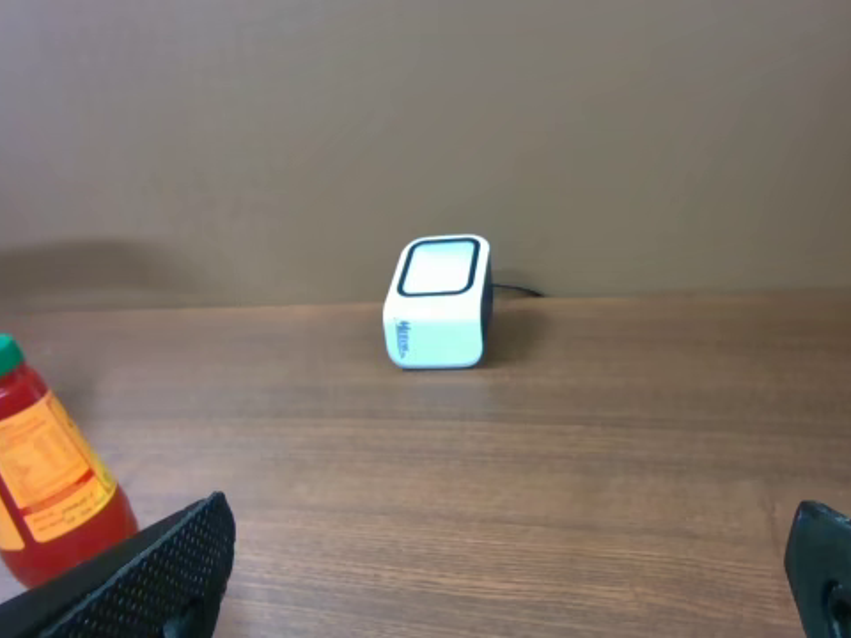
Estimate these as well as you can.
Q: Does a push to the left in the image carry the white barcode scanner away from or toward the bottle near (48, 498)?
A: toward
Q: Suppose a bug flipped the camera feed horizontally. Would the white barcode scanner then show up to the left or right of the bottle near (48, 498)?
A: left
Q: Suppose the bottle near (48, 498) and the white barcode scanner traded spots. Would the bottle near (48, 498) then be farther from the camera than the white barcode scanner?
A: yes
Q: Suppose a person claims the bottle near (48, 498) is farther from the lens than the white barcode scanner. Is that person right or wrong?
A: wrong
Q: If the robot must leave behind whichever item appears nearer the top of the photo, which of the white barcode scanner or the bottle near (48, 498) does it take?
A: the bottle
